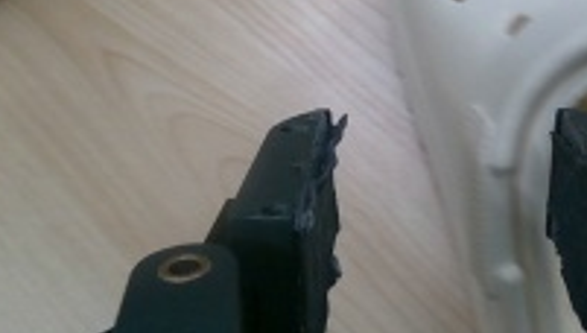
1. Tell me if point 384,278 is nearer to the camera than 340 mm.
yes
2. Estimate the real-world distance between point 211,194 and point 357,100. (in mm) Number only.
62
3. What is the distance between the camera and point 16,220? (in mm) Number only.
255
